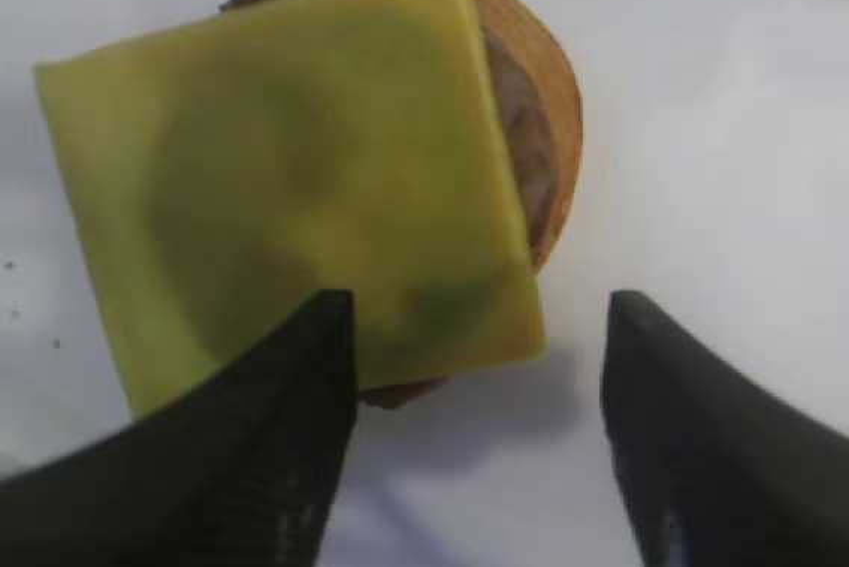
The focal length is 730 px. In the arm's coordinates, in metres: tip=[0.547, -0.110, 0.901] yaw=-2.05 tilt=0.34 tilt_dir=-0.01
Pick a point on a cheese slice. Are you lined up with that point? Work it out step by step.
Cheese slice: pixel (263, 156)
Where the gripper would land: (498, 308)
Error right in the image ≈ -0.047 m
Error up in the image ≈ 0.031 m
Image right, in the arm's axes = (cos(yaw), sin(yaw)) = (cos(-2.05), sin(-2.05)) = (-0.461, -0.887)
Image up, in the arm's axes = (-sin(yaw), cos(yaw)) = (0.887, -0.461)
Move = error right × image right + error up × image up = -0.047 × (-0.461, -0.887) + 0.031 × (0.887, -0.461) = (0.049, 0.027) m
Target = tip + move = (0.547, -0.110) + (0.049, 0.027) = (0.596, -0.083) m
Distance to move = √(0.049² + 0.027²) = 0.056 m
Lined up (within 0.02 m)? 0.056 ≥ 0.02, so no
